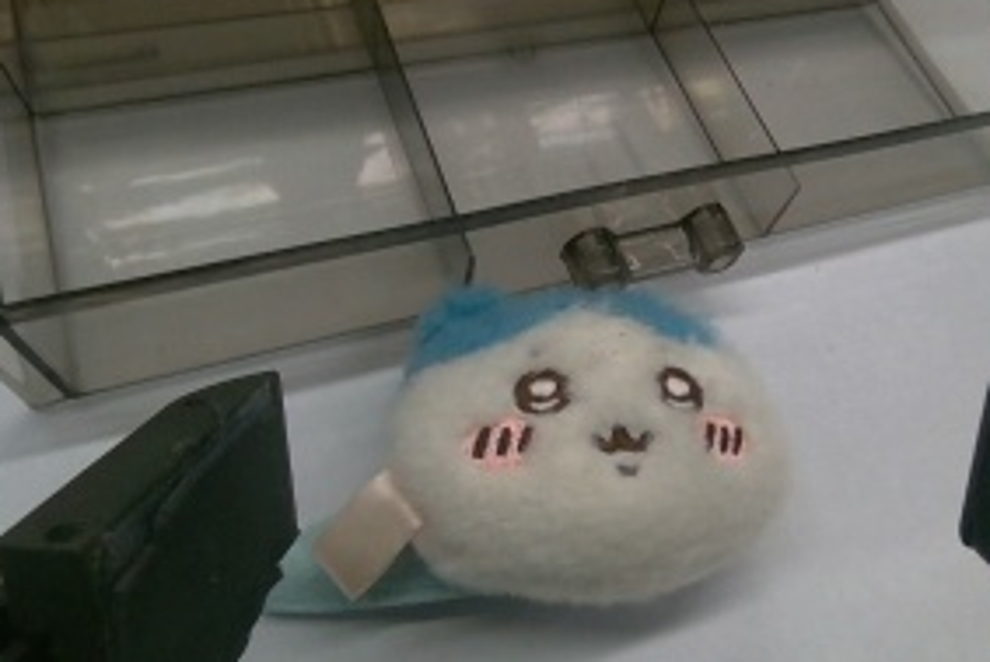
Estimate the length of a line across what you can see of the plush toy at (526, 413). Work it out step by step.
Actual span ~ 4.7 cm
Edges: (524, 298), (531, 595)
Span in pixels = sqrt((531 - 524)**2 + (595 - 298)**2) = 297 px
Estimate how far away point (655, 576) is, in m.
0.111
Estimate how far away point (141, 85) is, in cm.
16.5
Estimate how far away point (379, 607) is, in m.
0.126
